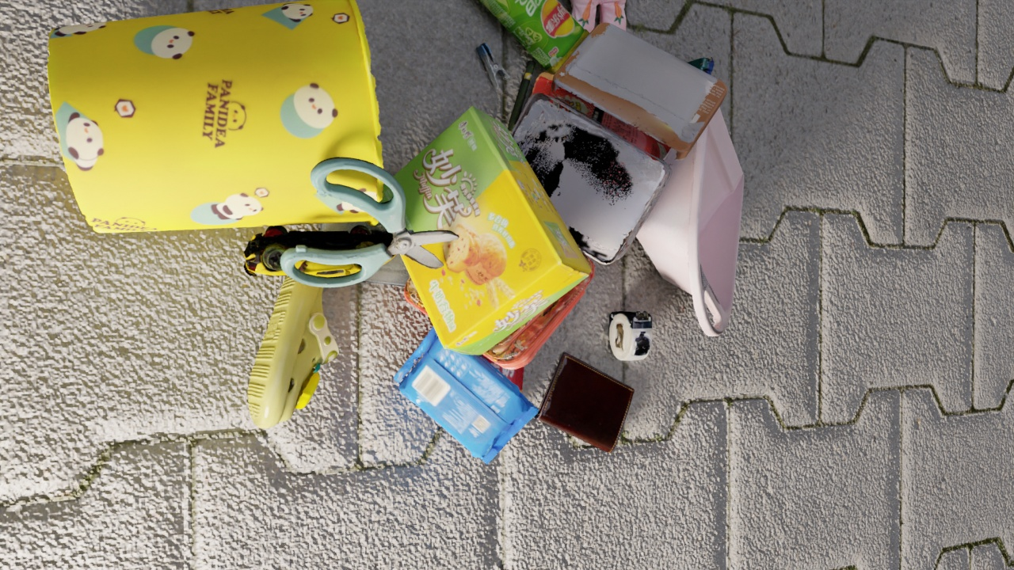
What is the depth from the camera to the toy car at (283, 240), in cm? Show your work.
Edge pixels: (245, 246), (390, 244)
Actual size parallel to the image plane ≈ 14.7 cm
Size in the image = √((390 - 245)² + (246 - 244)²) = 145 px
Focal length ≈ 730 px
Distance = focal length × actual size / size in the image = 730 × 14.7 / 145 = 74.0 cm
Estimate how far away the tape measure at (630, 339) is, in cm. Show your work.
Edge pixels: (630, 311), (630, 361)
Actual size parallel to the image plane ≈ 6.6 cm
Size in the image = 361 - 311 = 50 px
Distance = focal length × actual size / size in the image = 730 × 6.6 / 50 = 96.4 cm
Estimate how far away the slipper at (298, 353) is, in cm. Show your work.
Edge pixels: (320, 287), (269, 428)
Actual size parallel to the image plane ≈ 16.1 cm
Size in the image = √((320 - 269)² + (428 - 287)²) = 150 px
Distance = focal length × actual size / size in the image = 730 × 16.1 / 150 = 78.4 cm
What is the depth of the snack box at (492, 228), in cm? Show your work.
Edge pixels: (422, 150), (527, 323)
Actual size parallel to the image plane ≈ 21.2 cm
Size in the image = √((527 - 422)² + (323 - 150)²) = 202 px
Distance = focal length × actual size / size in the image = 730 × 21.2 / 202 = 76.6 cm
